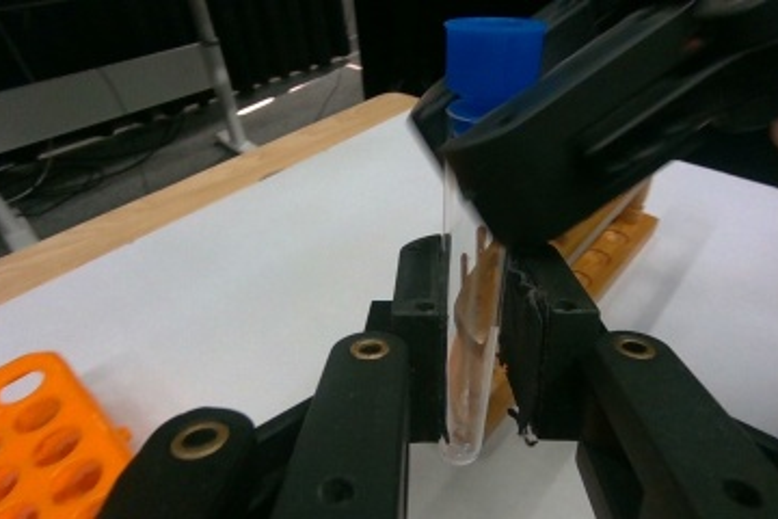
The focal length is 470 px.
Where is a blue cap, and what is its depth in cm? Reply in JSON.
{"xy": [495, 46], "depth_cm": 7.4}
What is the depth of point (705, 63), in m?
0.073
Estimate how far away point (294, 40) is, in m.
2.300
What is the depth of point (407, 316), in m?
0.077
